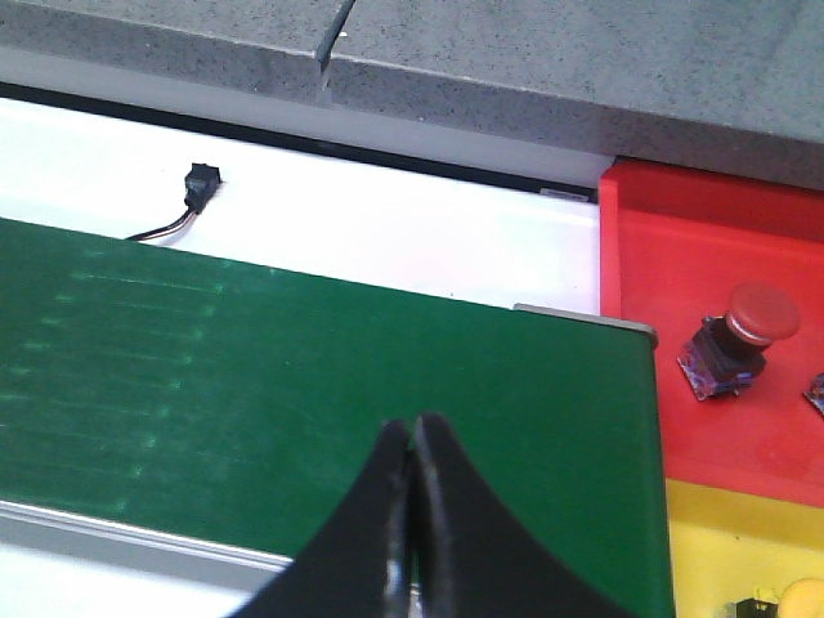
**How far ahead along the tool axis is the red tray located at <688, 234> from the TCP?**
The forward distance from the fingertips along the gripper's pointing direction to the red tray located at <688, 234> is 37.0 cm.

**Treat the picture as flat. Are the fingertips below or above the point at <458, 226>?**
In the picture, the fingertips are below the point at <458, 226>.

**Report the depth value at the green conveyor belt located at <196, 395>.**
The green conveyor belt located at <196, 395> lies at roughly 30.3 cm from the camera.

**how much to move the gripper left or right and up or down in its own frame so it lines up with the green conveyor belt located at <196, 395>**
In the gripper's frame, pointing the fingers straight at the green conveyor belt located at <196, 395> calls for a shift of 10.4 cm to the left and 8.1 cm down.

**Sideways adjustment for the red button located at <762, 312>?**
Lining my fingers up with the red button located at <762, 312> takes a sideways move of 19.2 cm to the right.

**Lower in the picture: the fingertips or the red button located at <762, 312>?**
In the picture, the fingertips appear lower than the red button located at <762, 312>.

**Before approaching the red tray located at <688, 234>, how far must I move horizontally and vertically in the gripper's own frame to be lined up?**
The sideways and vertical offset from the gripper's axis to the red tray located at <688, 234> is 21.3 cm to the right and 5.7 cm down.

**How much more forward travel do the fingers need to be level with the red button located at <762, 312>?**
The forward offset of the red button located at <762, 312> from the gripper's fingertips along the gripper's pointing direction is 22.0 cm.

